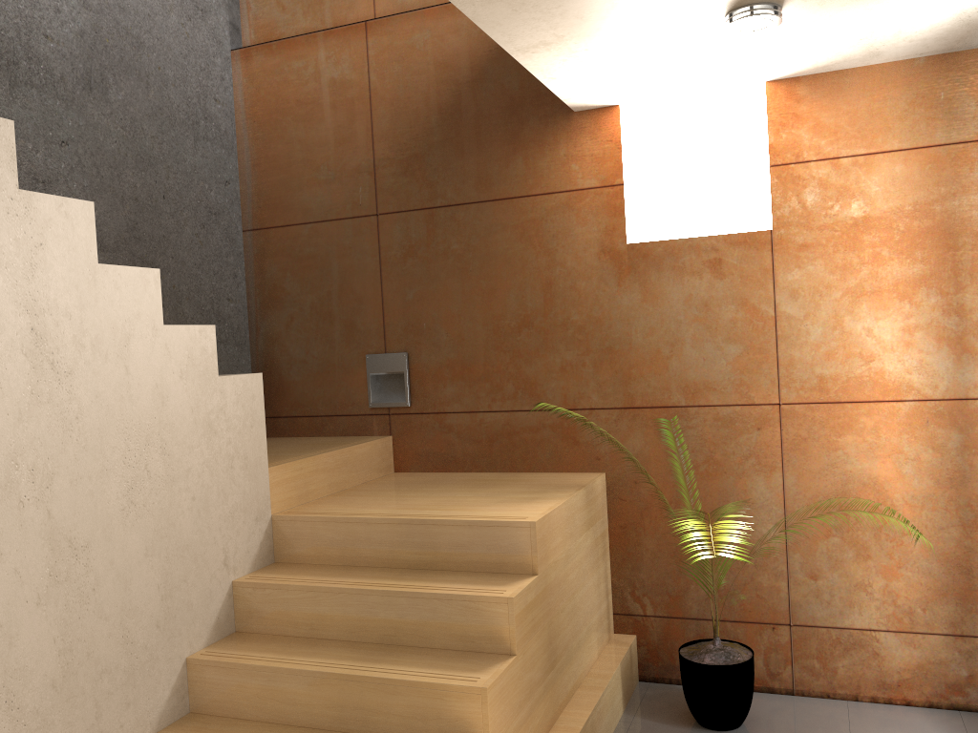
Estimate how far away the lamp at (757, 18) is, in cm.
269.1
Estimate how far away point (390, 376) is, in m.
4.101
